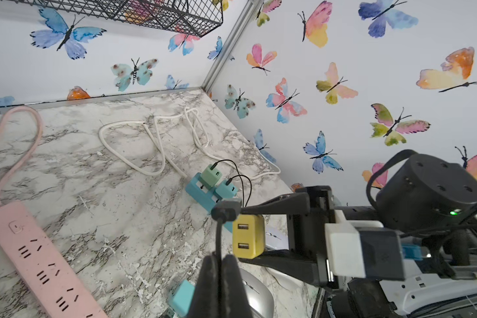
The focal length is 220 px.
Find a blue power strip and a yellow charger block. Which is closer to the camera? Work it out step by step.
Blue power strip: at (205, 196), depth ≈ 53.2 cm
Yellow charger block: at (249, 226), depth ≈ 22.7 cm
Depths: 22.7 < 53.2
Closer to the camera: yellow charger block
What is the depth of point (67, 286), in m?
0.299
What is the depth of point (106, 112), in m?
0.572
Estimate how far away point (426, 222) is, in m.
0.195
